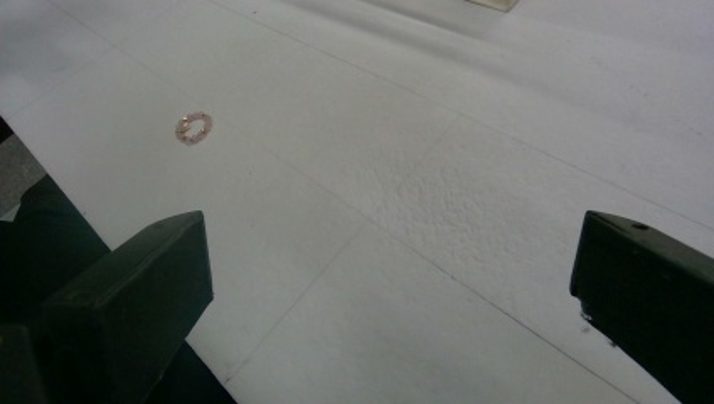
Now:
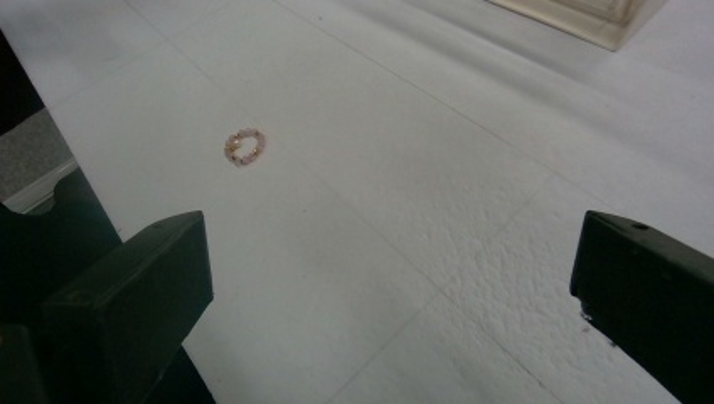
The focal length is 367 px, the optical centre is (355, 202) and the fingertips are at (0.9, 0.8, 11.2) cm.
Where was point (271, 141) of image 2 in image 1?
[217, 120]
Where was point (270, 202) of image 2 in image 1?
[219, 171]
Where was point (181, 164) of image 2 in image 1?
[137, 150]
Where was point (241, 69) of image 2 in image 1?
[185, 63]
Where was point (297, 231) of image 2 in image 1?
[245, 191]
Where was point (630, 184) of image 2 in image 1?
[521, 115]
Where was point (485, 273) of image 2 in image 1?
[406, 200]
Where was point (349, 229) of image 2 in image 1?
[289, 183]
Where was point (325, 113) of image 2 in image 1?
[264, 91]
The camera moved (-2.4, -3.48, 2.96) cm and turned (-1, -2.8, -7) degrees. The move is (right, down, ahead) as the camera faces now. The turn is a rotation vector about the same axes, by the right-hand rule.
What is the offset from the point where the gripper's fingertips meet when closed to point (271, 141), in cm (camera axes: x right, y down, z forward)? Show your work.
Same point in image 1: (217, 120)
Lens distortion: small
Corrected for the turn = (217, 120) rotated by (1, 2.8, 7) degrees = (248, 100)
Parallax in y = 100 - 141 = -41 px
Pixels from centre = 100 - 202 = -102 px
Depth = (focal length · move down - pixels from centre · move ahead) / parallax = (367 · (-3.48) - (-102) · 2.96) / (-41) = (-1277.16 - (-301.92)) / (-41) = -975.24 / (-41) = 23.8 cm
Right of the camera = (x - centre x) · depth / focal length = (271 - 355) · 23.8 / 367 = -5.4 cm
Down from the camera = (y - centre y) · depth / focal length = (141 - 202) · 23.8 / 367 = -4.0 cm
Offset = (right, down, depth) - fingertips = (-5.4, -4.0, 23.8) - (0.9, 0.8, 11.2) = (-6.3, -4.8, 12.6) cm
Would closing now pinch that exact spot? no
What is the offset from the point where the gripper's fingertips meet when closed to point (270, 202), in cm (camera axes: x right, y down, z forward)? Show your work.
Same point in image 1: (219, 171)
Lens distortion: small
Corrected for the turn = (219, 171) rotated by (1, 2.8, 7) degrees = (244, 150)
Parallax in y = 150 - 202 = -52 px
Pixels from centre = 150 - 202 = -52 px
Depth = (focal length · move down - pixels from centre · move ahead) / parallax = (367 · (-3.48) - (-52) · 2.96) / (-52) = (-1277.16 - (-153.92)) / (-52) = -1123.24 / (-52) = 21.6 cm
Right of the camera = (x - centre x) · depth / focal length = (270 - 355) · 21.6 / 367 = -5.0 cm
Down from the camera = (y - centre y) · depth / focal length = (202 - 202) · 21.6 / 367 = 0.0 cm
Offset = (right, down, depth) - fingertips = (-5.0, 0.0, 21.6) - (0.9, 0.8, 11.2) = (-5.9, -0.8, 10.4) cm
Would closing now pinch that exact spot? no
